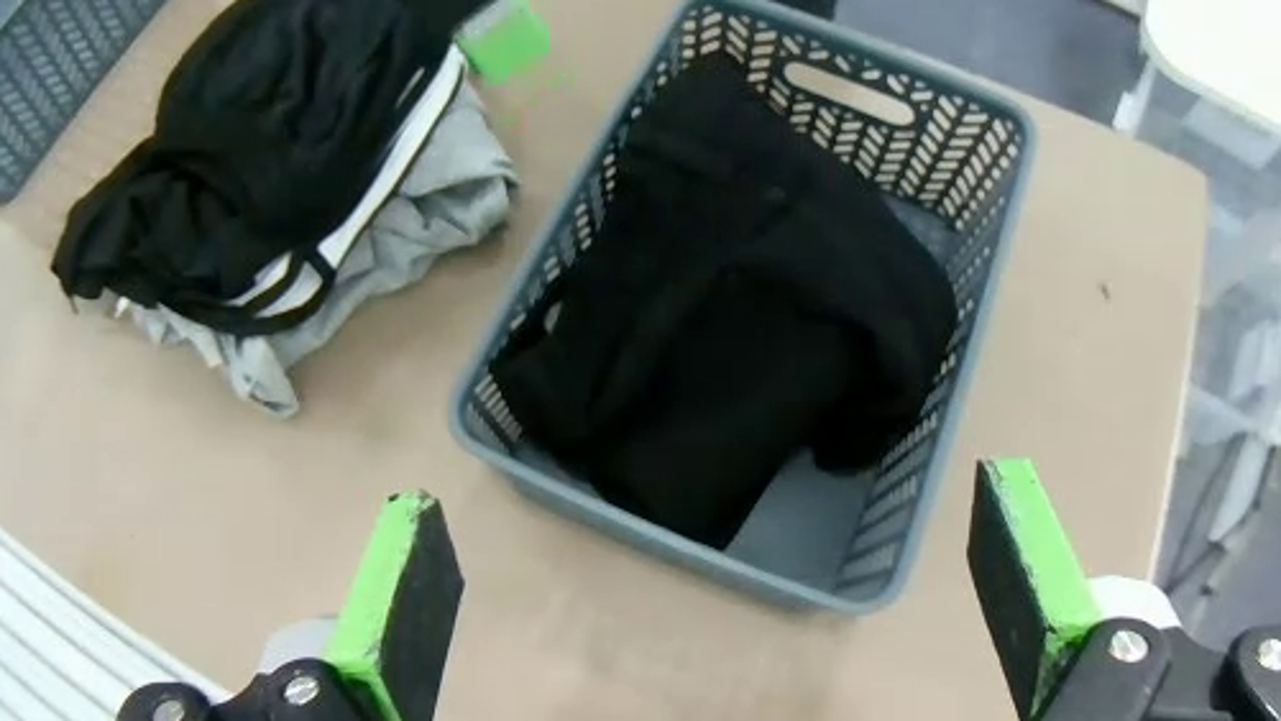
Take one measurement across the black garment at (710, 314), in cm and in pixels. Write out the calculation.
Actual span: about 20.2 cm
Endpoints: (602, 224), (881, 457)
Span in the image = sqrt((881 - 602)^2 + (457 - 224)^2) = 363 px
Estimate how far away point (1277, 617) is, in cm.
140.2
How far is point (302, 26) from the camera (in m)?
0.557
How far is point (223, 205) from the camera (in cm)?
50.6
